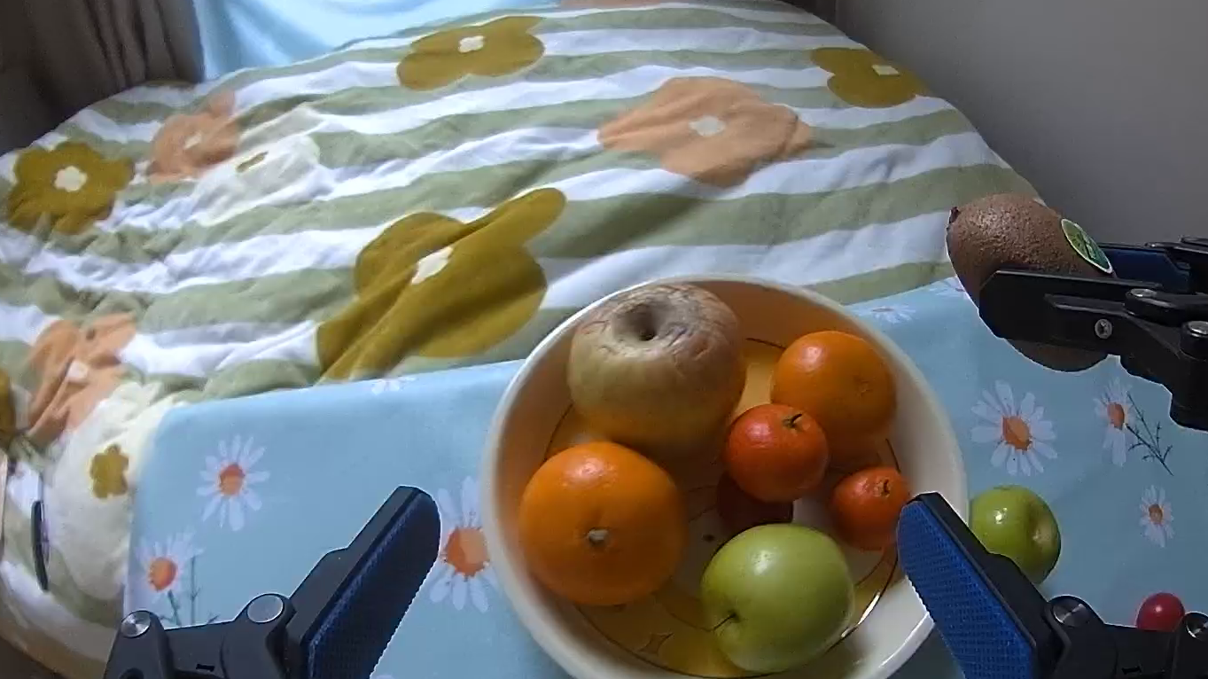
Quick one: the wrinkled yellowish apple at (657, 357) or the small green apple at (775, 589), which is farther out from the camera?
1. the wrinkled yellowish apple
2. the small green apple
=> 1
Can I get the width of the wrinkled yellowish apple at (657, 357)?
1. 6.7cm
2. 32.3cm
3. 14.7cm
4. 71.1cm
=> 1
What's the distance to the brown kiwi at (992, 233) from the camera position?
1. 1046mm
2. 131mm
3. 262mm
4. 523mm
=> 2
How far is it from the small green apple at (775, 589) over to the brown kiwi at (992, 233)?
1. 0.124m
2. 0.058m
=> 1
